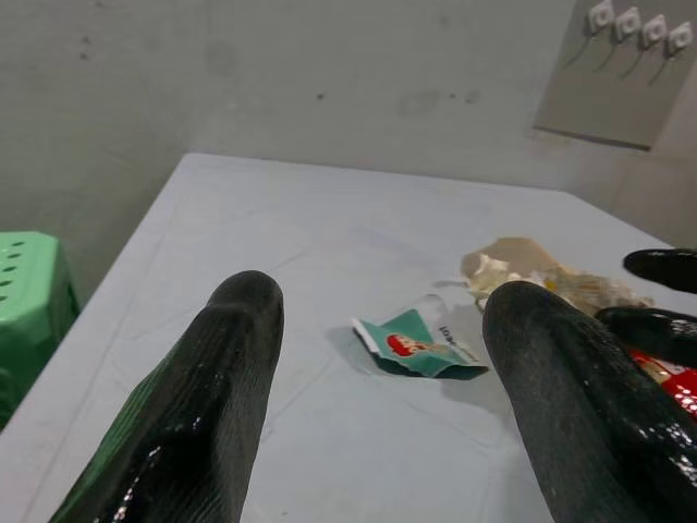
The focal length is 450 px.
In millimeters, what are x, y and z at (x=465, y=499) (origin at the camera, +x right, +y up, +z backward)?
(53, -115, -212)

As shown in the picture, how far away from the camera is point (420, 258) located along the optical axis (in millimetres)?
481

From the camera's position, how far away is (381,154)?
2.866ft

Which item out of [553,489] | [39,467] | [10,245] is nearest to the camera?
[553,489]

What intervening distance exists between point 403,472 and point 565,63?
0.882 m

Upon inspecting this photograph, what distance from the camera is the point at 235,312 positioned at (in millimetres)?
79

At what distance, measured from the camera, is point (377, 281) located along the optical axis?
416 mm

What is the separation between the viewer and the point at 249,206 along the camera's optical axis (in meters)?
0.562

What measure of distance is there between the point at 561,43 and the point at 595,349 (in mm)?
947

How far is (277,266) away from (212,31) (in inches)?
21.82

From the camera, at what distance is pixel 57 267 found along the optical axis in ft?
2.160

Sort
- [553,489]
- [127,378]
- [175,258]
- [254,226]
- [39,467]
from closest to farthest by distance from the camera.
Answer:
[553,489], [39,467], [127,378], [175,258], [254,226]

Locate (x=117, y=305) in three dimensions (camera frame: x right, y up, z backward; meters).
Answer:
(-0.172, -0.034, -0.318)

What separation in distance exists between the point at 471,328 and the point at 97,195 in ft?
2.501

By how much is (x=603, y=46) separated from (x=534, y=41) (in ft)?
0.451

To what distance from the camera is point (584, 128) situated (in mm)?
904

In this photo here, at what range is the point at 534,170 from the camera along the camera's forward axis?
921 millimetres

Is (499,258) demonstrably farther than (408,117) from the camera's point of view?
No

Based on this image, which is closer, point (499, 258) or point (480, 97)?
point (499, 258)

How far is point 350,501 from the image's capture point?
201mm

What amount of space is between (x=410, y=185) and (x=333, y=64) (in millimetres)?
267

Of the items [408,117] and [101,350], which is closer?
[101,350]

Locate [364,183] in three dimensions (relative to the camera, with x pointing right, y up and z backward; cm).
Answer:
(1.7, 13.6, -80.8)
